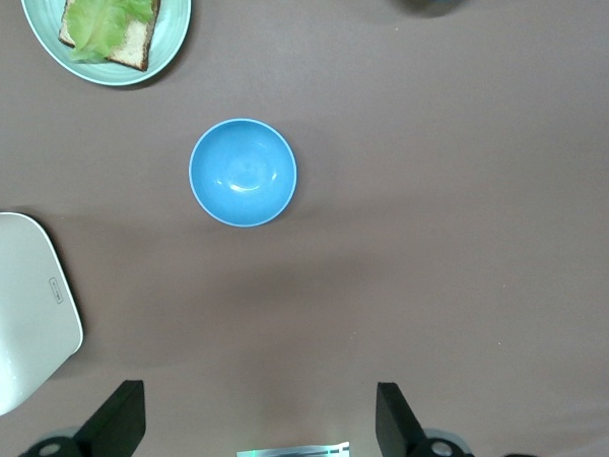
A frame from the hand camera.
**What's the approach-axis offset to the blue bowl at column 242, row 161 from the fingertips?**
0.370 m

**State whether the blue bowl at column 242, row 161 appears left or right of the gripper.**
left

